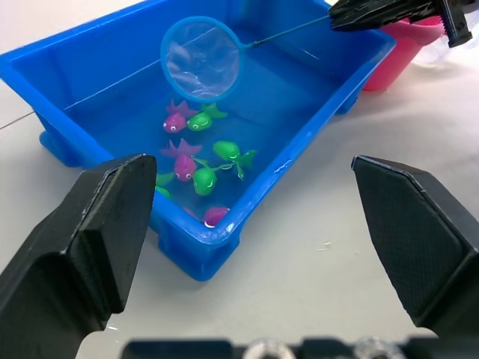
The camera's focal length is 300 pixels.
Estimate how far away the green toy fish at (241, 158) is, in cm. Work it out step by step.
True size: about 3.2 cm
Opposite edges: (225, 141), (251, 168)
Size in pixels = sqrt((251 - 225)^2 + (168 - 141)^2) = 37 px
Distance = focal length * true size / size in pixels = 300 * 3.2 / 37 = 25.9 cm
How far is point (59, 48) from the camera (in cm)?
20.8
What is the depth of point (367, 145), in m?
0.310
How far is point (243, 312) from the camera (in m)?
0.201
